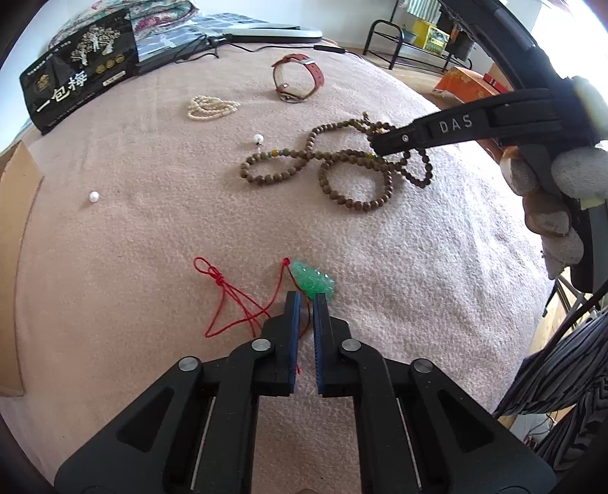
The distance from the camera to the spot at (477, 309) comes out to 138 mm.
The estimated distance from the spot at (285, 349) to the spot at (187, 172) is 145 mm.
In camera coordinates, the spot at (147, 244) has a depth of 126 mm.
